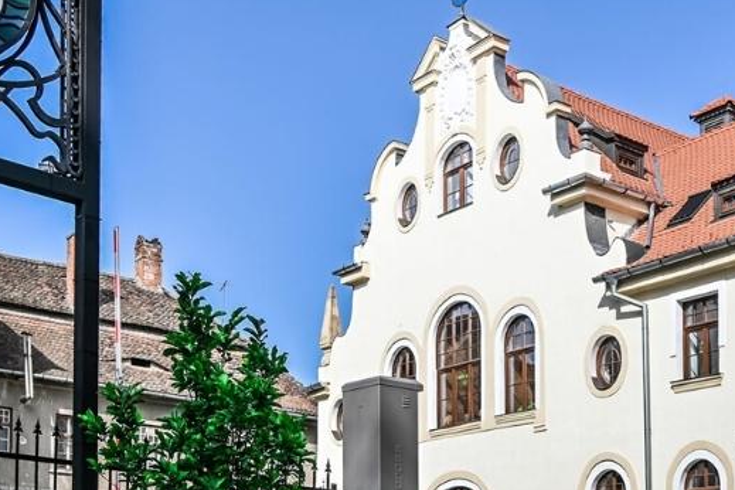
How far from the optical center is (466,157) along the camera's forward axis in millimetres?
32980

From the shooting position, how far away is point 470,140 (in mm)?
32601

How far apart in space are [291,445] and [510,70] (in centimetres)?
2248

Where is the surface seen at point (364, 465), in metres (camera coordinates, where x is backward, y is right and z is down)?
(-13.66, -0.03, 2.35)

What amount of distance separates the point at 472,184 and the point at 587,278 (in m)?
4.89

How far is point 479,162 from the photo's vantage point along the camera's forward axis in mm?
32268

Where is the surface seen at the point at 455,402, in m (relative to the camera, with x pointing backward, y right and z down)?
(-32.21, 2.22, 3.99)

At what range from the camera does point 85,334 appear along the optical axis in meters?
10.6

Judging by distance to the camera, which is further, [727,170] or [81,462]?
[727,170]

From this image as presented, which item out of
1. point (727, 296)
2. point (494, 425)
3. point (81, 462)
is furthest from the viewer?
point (494, 425)

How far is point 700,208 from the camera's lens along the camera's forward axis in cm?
2874

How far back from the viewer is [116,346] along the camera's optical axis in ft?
134

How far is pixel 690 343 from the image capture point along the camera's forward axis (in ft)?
87.7

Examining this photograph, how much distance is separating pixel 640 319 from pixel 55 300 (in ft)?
71.7

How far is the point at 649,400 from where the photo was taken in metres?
26.9

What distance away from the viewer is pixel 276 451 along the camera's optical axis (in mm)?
11395

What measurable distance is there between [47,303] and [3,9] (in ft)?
106

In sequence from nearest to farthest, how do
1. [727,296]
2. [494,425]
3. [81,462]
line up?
1. [81,462]
2. [727,296]
3. [494,425]

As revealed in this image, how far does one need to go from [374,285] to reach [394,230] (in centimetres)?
167

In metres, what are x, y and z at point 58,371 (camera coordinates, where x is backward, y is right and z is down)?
(-39.97, -9.41, 3.88)

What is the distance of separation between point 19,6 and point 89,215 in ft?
6.05

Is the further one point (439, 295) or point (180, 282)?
point (439, 295)

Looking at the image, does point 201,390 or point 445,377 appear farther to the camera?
point 445,377
